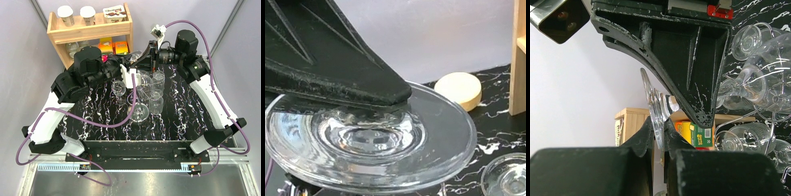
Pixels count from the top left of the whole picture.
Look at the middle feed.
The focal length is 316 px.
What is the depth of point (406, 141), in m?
0.094
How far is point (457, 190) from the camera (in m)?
0.631
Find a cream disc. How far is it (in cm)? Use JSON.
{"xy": [459, 90], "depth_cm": 73.8}
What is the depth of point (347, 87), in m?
0.108
